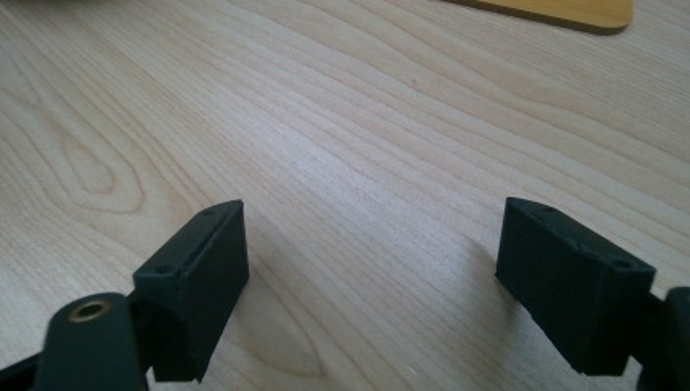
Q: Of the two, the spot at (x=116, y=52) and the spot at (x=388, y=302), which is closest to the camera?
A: spot at (x=388, y=302)
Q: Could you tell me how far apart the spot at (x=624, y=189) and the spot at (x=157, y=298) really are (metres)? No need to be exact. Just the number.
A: 0.14
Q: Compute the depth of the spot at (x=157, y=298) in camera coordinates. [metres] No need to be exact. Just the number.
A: 0.06
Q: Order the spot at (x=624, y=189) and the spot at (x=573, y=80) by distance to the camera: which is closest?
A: spot at (x=624, y=189)
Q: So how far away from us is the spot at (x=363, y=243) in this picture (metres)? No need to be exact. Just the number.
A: 0.11
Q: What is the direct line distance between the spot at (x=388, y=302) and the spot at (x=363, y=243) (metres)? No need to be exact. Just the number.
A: 0.02
